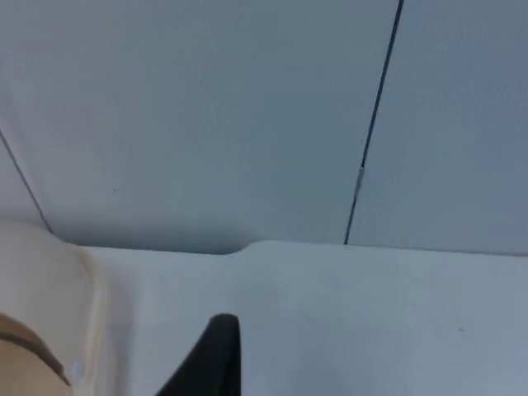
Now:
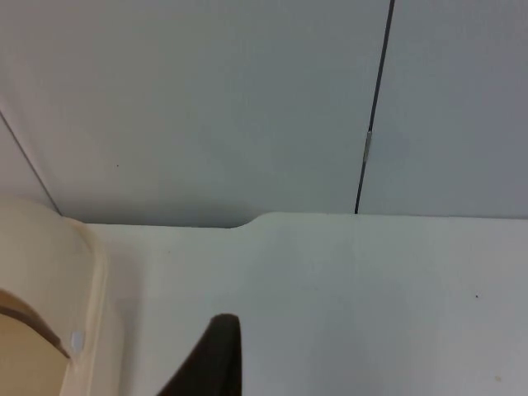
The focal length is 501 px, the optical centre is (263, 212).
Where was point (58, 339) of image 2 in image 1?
[61, 366]
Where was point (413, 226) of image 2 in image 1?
[401, 258]
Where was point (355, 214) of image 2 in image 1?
[345, 245]
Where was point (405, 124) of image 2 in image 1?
[397, 162]
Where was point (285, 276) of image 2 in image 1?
[277, 304]
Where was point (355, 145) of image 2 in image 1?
[349, 179]
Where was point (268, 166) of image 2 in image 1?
[263, 196]
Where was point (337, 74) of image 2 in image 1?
[335, 113]
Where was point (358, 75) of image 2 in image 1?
[355, 114]
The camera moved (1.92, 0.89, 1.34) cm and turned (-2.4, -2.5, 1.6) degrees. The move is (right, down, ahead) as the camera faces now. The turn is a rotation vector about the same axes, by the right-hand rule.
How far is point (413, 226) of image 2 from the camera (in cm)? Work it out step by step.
In image 1: (401, 258)
Lens distortion: small
Without the rotation = (401, 258) rotated by (2.4, 2.5, -1.6) degrees = (425, 233)
Parallax in x = 425 − 413 = 12 px
Pixels from centre = 425 − 263 = 162 px
Depth = (focal length × move right − pixels from centre × move ahead) ÷ parallax = (501 × 1.92 − 162 × 1.34) ÷ 12 = (961.92 − 217.08) ÷ 12 = 744.84 ÷ 12 = 62.1 cm
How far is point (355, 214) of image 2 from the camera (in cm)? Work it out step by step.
In image 1: (345, 245)
Lens distortion: small
Without the rotation = (345, 245) rotated by (2.4, 2.5, -1.6) degrees = (368, 222)
Parallax in x = 368 − 355 = 13 px
Pixels from centre = 368 − 263 = 105 px
Depth = (focal length × move right − pixels from centre × move ahead) ÷ parallax = (501 × 1.92 − 105 × 1.34) ÷ 13 = (961.92 − 140.7) ÷ 13 = 821.22 ÷ 13 = 63.2 cm
